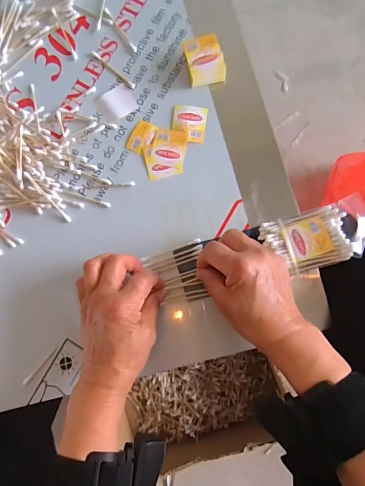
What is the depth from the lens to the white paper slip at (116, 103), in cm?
42.0
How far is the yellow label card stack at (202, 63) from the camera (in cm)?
40.6
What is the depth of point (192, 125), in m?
0.404
